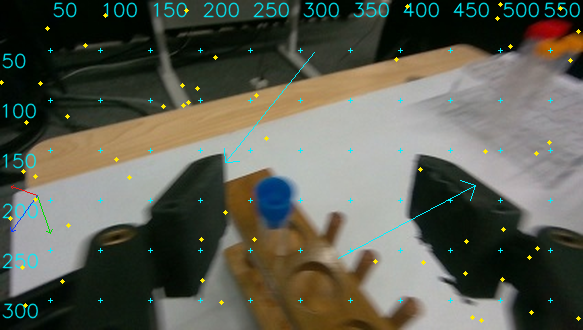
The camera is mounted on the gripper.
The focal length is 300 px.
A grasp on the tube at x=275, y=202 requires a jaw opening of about 1 cm.
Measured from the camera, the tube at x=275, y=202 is 12 cm away.
